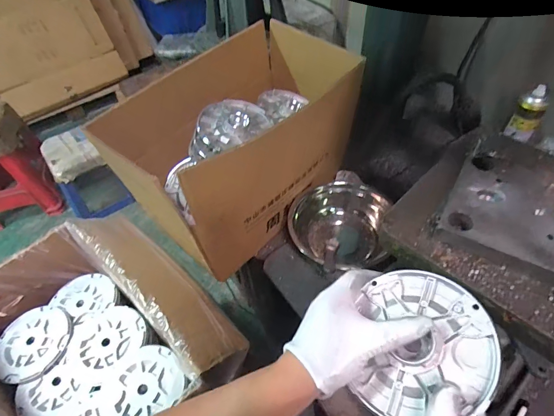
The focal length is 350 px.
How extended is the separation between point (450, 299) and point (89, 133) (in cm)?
59.2

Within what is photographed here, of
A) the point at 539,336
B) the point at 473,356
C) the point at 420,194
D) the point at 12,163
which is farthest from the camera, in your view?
the point at 12,163

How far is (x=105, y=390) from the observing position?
1.943ft

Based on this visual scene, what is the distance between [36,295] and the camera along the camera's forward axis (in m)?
0.715

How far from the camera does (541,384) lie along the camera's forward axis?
583 millimetres

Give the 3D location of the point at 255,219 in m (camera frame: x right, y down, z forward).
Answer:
(-0.043, 0.022, 0.710)

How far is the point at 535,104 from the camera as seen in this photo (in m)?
0.783

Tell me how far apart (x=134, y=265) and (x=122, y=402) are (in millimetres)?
225

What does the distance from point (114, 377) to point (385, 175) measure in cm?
77.8

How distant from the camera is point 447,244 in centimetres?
40.9

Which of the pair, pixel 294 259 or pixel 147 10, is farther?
pixel 147 10

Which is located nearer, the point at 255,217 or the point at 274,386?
the point at 274,386

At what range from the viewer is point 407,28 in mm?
766

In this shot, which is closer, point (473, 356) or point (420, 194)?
point (473, 356)

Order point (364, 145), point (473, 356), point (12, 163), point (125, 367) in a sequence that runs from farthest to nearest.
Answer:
1. point (12, 163)
2. point (364, 145)
3. point (125, 367)
4. point (473, 356)

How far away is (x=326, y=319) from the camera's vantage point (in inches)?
12.99

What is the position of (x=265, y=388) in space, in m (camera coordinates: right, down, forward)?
(-0.010, 0.159, 0.312)

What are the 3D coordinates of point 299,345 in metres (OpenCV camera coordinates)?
(0.021, 0.127, 0.330)

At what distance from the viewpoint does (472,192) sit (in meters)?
0.423

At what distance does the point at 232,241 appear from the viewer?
0.707 meters

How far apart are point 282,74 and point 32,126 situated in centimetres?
166.3

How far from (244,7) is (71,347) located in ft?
2.643

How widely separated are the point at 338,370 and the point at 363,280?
10.1 centimetres
